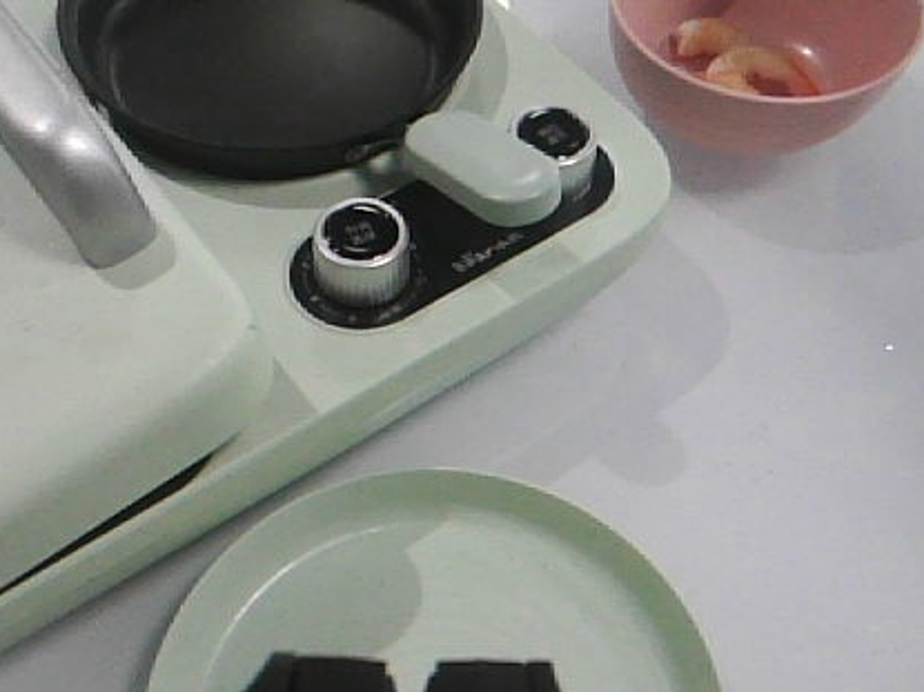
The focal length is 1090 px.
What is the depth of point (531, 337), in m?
0.409
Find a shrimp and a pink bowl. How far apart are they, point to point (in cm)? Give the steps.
Shrimp: pixel (751, 67), depth ≈ 50.5 cm
Pink bowl: pixel (853, 45), depth ≈ 50.0 cm
Offset in the image plane ≈ 4.6 cm
Depth offset = 50.5 - 50.0 = 0.5 cm
Distance = √(offset in the image plane² + depth offset²) = √(4.6² + 0.5²) = 4.6 cm
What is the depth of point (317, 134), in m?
0.426
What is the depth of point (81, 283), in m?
0.319
